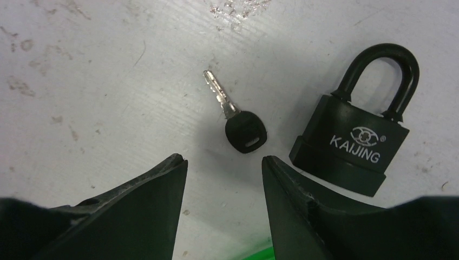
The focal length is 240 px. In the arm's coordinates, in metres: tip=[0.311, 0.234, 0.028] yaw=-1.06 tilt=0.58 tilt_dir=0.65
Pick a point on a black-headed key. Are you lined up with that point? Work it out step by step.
Black-headed key: at (244, 132)
Going straight down, the gripper lands at: (226, 145)
Gap right in the picture ≈ 0.014 m
Gap up in the picture ≈ 0.012 m
Picture right, in the arm's axes = (cos(yaw), sin(yaw)) = (cos(-1.06), sin(-1.06)) = (0.489, -0.872)
Picture up, in the arm's axes = (-sin(yaw), cos(yaw)) = (0.872, 0.489)
Move = gap right × picture right + gap up × picture up = 0.014 × (0.489, -0.872) + 0.012 × (0.872, 0.489) = (0.017, -0.006) m
Target = tip + move = (0.311, 0.234) + (0.017, -0.006) = (0.328, 0.228) m
Length of the move = √(0.017² + (-0.006)²) = 0.018 m
Lined up (within 0.02 m)? 0.018 < 0.02, so yes
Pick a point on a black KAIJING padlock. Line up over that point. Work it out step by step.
Black KAIJING padlock: at (348, 147)
Going straight down, the gripper lands at: (226, 145)
Gap right in the picture ≈ 0.074 m
Gap up in the picture ≈ 0.011 m
Picture right, in the arm's axes = (cos(yaw), sin(yaw)) = (cos(-1.06), sin(-1.06)) = (0.489, -0.872)
Picture up, in the arm's axes = (-sin(yaw), cos(yaw)) = (0.872, 0.489)
Move = gap right × picture right + gap up × picture up = 0.074 × (0.489, -0.872) + 0.011 × (0.872, 0.489) = (0.046, -0.059) m
Target = tip + move = (0.311, 0.234) + (0.046, -0.059) = (0.357, 0.175) m
Length of the move = √(0.046² + (-0.059)²) = 0.075 m
Already lined up (within 0.02 m)? 0.075 ≥ 0.02, so no
